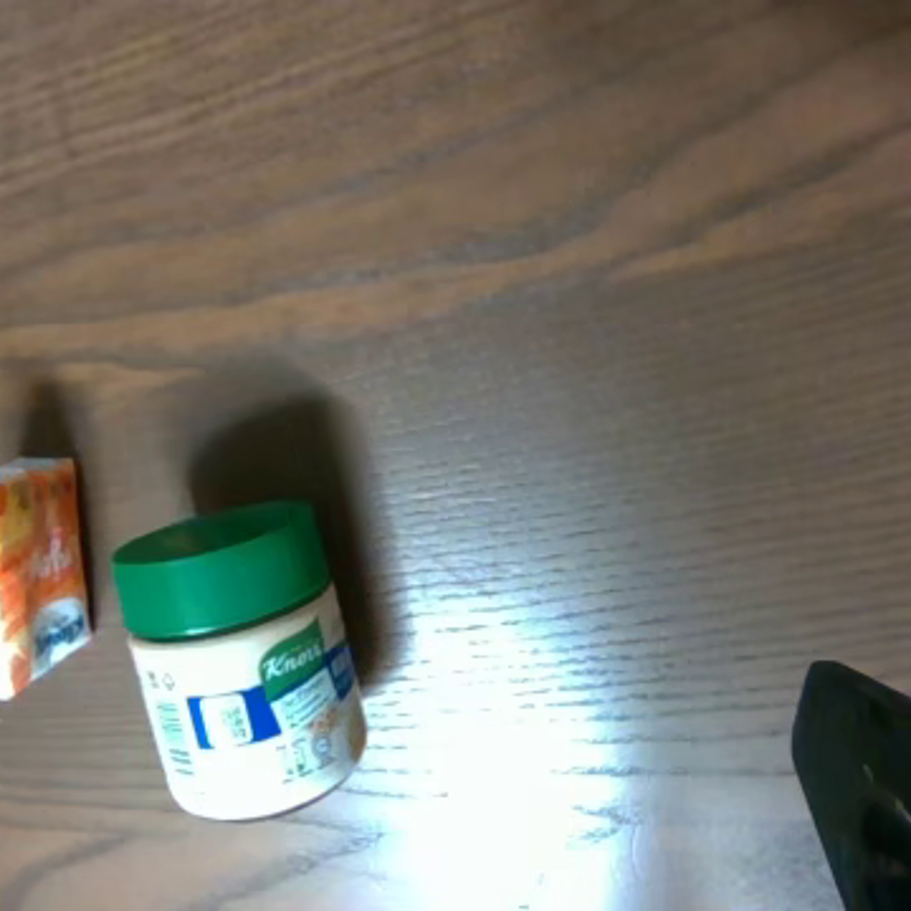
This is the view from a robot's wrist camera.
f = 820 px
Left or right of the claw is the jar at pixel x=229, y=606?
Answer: Left.
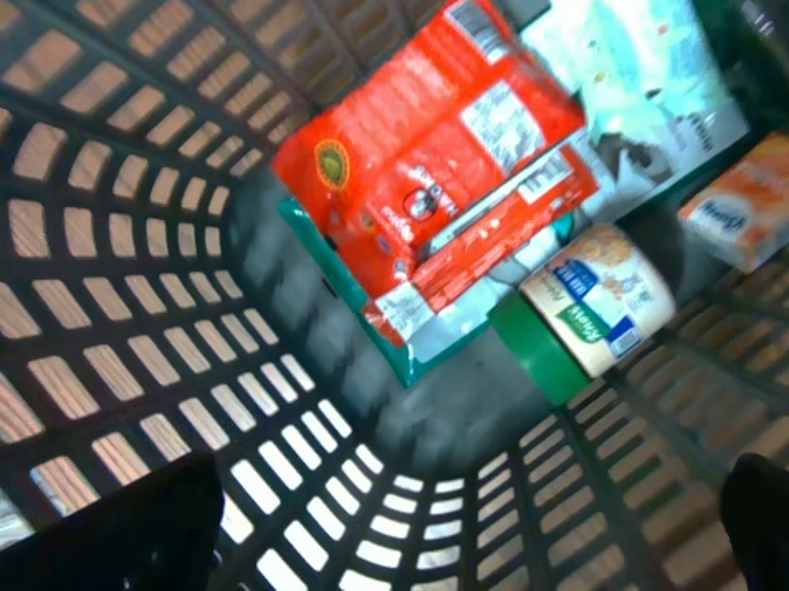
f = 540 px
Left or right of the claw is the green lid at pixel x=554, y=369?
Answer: Right.
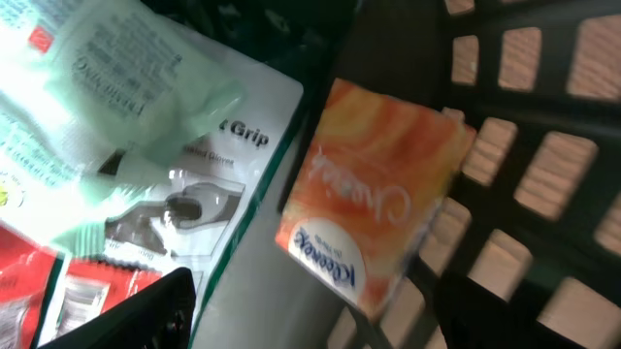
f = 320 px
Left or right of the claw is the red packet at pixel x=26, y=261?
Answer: Left.
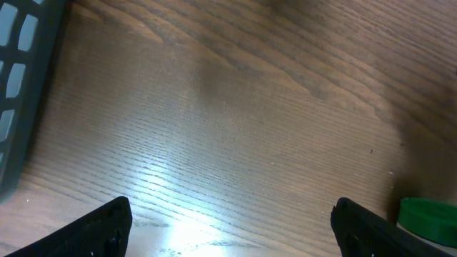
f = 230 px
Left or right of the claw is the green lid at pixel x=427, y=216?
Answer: Right.
